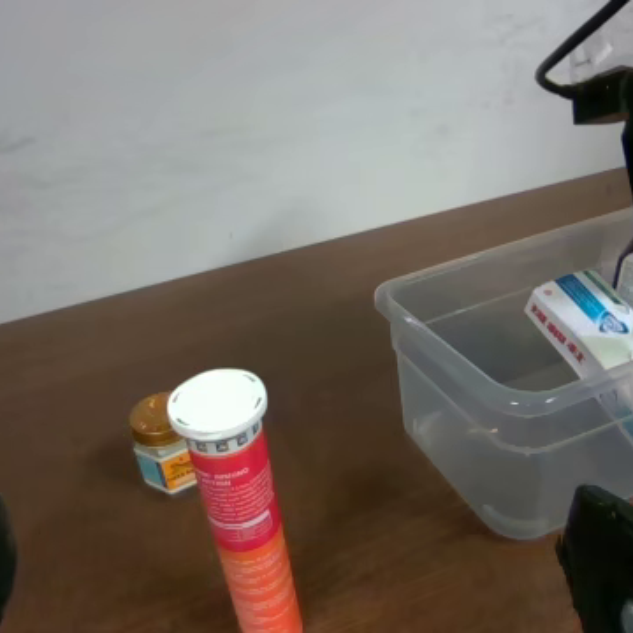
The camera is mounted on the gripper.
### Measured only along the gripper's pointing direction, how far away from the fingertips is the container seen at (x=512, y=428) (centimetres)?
12.9

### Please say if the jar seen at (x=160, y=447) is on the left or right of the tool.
left

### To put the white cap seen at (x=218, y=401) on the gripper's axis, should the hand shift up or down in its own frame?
down

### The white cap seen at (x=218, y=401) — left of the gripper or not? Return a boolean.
true

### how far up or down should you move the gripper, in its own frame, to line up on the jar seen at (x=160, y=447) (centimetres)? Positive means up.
-14.1

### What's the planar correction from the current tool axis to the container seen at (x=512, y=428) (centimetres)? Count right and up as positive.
9.5, -7.8

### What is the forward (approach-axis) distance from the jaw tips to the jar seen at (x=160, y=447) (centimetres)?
19.3

